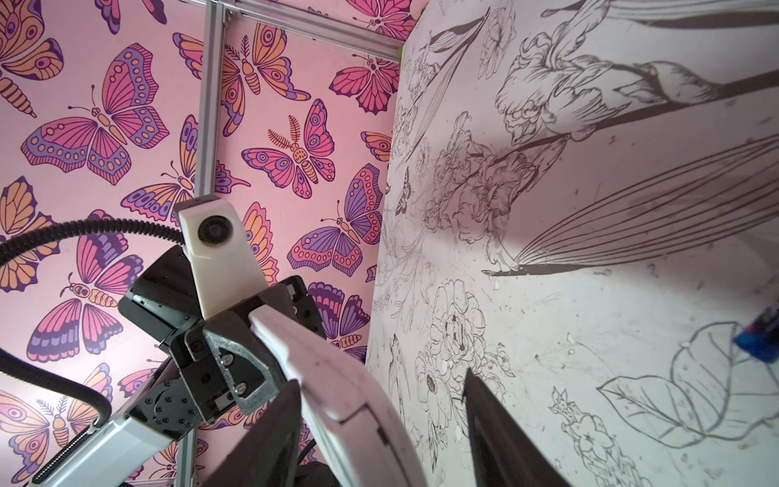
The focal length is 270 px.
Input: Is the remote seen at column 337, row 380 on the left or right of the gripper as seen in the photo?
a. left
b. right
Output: a
